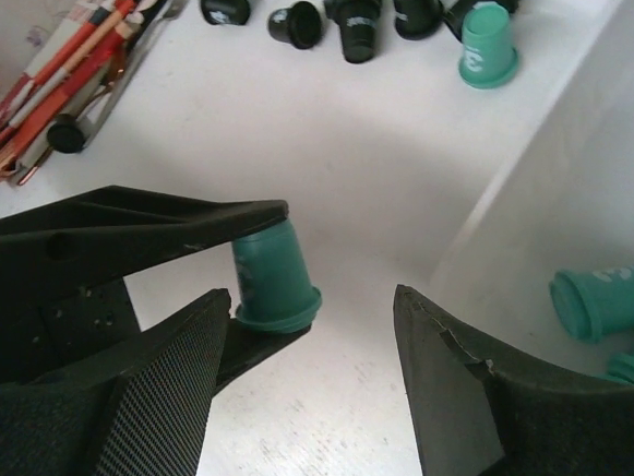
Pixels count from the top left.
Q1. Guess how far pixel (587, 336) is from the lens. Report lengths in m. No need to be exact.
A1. 0.19 m

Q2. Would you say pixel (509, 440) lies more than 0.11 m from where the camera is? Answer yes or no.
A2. no

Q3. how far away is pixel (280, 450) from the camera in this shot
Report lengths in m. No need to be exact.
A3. 0.26 m

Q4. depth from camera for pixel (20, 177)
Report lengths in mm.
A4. 499 mm

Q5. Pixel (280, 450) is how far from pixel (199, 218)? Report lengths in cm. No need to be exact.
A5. 18 cm

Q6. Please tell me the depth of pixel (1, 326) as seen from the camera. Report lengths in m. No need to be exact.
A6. 0.12 m

